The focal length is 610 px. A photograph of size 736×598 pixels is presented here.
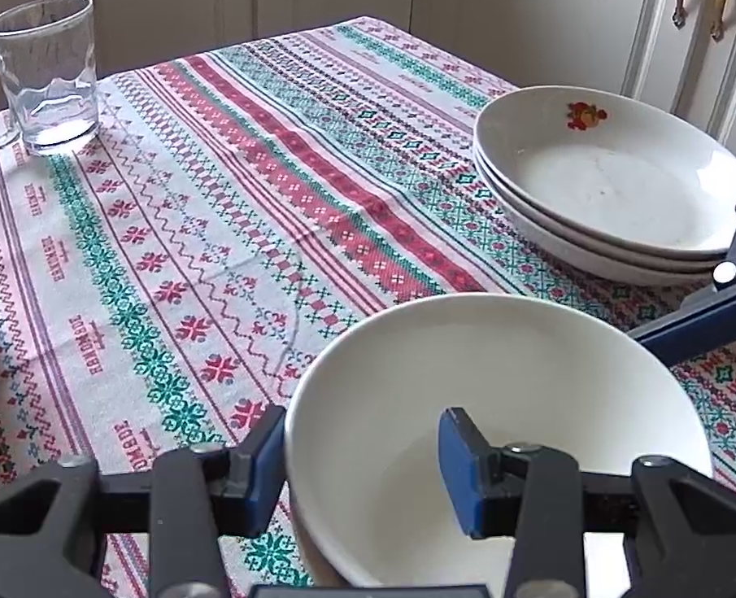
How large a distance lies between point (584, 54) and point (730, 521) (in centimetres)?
100.4

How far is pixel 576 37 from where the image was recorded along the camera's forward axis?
921 millimetres

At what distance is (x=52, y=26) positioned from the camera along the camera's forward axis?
0.322m

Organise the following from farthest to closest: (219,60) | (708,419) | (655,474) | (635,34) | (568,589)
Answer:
(635,34) > (219,60) > (708,419) > (655,474) > (568,589)

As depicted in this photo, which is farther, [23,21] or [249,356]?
[23,21]

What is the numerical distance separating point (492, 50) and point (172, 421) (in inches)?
41.75

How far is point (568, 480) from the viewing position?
0.094 m

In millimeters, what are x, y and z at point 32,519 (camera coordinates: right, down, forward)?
(-53, 35, 81)

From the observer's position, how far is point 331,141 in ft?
1.348

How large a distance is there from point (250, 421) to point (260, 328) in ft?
0.174

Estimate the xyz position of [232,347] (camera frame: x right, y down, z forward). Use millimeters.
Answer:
(-61, 22, 270)

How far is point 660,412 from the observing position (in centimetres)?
16.3

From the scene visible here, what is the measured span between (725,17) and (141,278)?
0.845 m

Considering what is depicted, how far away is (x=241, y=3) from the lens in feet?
3.270

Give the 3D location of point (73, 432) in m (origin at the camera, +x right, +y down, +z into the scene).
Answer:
(-0.123, 0.056, 0.229)

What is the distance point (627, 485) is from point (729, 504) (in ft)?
0.069

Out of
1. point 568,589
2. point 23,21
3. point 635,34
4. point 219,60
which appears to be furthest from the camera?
point 635,34

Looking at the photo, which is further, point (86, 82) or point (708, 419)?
point (86, 82)

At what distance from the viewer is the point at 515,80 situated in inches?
42.43

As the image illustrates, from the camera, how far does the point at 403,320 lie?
18.7 cm

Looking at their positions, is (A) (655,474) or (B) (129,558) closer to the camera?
(A) (655,474)

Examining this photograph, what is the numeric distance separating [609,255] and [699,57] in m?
0.704

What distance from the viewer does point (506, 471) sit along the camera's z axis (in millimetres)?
112
